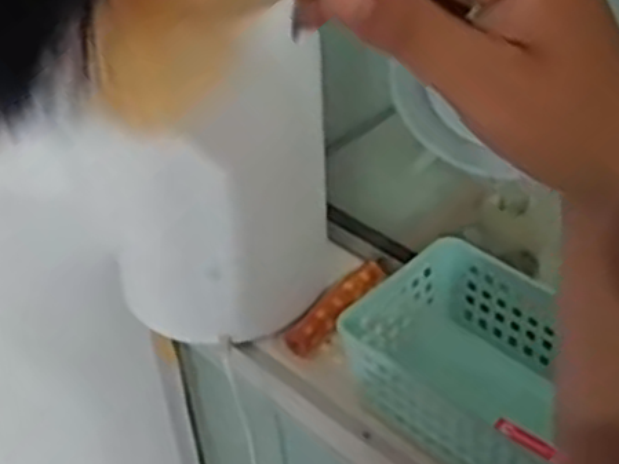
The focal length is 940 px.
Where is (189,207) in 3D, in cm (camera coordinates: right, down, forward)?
(-9.0, -1.9, 71.3)

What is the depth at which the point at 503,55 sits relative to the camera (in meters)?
0.286

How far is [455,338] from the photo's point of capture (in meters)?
0.756

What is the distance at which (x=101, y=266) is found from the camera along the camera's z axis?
0.820 m

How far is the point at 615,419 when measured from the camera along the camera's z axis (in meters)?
0.373

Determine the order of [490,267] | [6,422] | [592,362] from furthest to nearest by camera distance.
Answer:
[6,422]
[490,267]
[592,362]

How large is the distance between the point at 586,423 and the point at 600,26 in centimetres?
16.6

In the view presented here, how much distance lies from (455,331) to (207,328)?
201 mm

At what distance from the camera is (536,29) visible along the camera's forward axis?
27.7 cm

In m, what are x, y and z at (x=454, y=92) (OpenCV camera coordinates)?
(0.045, -0.043, 0.289)

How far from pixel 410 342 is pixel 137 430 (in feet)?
1.214

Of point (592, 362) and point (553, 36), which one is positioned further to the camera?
point (592, 362)

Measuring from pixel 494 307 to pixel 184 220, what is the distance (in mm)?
250

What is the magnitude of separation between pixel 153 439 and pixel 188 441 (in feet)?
0.122

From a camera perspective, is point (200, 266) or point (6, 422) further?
point (6, 422)

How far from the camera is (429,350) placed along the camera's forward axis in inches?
29.41

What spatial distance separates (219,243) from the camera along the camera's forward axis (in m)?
0.719

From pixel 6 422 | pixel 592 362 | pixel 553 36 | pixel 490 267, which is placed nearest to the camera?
pixel 553 36

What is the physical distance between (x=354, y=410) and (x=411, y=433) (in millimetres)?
52

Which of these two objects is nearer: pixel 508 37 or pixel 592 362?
pixel 508 37

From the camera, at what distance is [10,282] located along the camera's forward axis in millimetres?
814

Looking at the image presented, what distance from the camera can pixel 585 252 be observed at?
1.104ft

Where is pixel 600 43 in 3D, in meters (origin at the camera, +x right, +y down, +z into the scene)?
(0.093, -0.060, 0.294)
